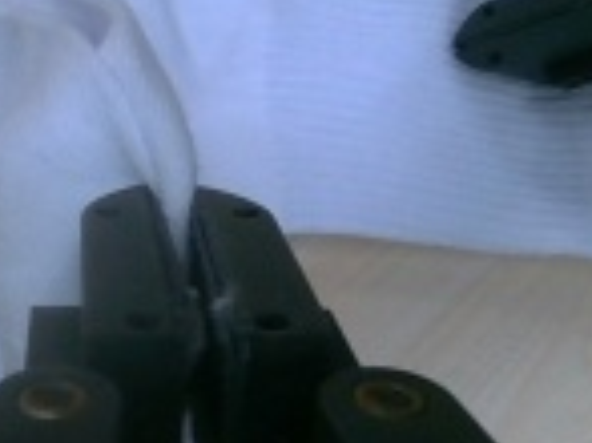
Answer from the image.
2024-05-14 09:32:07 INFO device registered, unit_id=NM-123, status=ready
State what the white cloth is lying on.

A light wooden surface

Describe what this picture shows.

A black robotic gripper pinches a fold of white fabric above a light wooden surface, with another dark object at the top right.

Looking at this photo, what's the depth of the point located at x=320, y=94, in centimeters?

22.0 centimetres.

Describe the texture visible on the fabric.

The fabric has fine, faint horizontal ribbing.

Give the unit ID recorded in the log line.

NM-123

